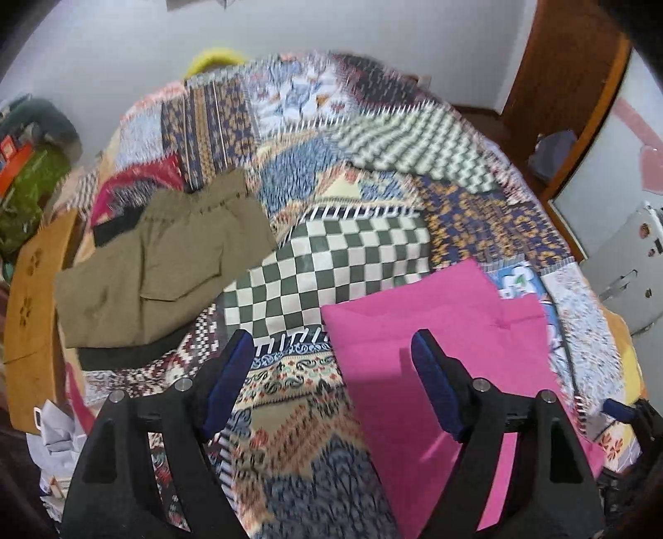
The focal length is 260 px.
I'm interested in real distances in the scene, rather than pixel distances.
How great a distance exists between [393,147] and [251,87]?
1.207 feet

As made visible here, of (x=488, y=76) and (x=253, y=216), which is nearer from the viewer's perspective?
(x=253, y=216)

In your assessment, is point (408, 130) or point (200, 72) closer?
point (408, 130)

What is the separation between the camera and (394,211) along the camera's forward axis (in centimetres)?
23.7

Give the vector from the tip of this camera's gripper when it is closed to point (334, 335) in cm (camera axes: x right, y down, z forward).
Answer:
(0.2, 1.4, 4.9)

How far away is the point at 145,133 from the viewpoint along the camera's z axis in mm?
353

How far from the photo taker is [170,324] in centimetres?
22.3

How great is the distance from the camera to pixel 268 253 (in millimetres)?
220

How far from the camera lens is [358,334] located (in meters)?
0.174

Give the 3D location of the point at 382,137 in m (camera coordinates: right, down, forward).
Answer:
(0.066, -0.171, 0.301)

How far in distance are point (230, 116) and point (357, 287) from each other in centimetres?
42.6

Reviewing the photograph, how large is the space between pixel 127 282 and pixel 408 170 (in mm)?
370

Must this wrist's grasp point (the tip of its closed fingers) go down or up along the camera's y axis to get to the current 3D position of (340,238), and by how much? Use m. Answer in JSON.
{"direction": "up", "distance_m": 0.059}

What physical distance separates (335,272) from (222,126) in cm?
39.3

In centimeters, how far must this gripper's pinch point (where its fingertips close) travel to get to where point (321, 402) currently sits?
6.1

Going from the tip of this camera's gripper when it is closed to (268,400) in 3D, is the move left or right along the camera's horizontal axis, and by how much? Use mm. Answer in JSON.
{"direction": "left", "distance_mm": 46}

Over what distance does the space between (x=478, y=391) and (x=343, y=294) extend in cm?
14.8

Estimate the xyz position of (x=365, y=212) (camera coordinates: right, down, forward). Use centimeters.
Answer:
(3.0, -5.0, 23.0)

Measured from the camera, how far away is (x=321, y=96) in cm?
39.3

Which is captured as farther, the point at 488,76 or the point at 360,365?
the point at 488,76

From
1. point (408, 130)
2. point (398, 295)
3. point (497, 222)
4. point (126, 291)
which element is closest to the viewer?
point (398, 295)

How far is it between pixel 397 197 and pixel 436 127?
238 millimetres

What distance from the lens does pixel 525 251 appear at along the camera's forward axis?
0.280 meters

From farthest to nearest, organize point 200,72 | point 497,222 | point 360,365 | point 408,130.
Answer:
1. point 200,72
2. point 408,130
3. point 497,222
4. point 360,365

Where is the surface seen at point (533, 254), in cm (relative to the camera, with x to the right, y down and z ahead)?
(28.4, -1.8, 27.7)

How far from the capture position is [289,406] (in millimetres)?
156

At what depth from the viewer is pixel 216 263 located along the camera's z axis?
0.239 metres
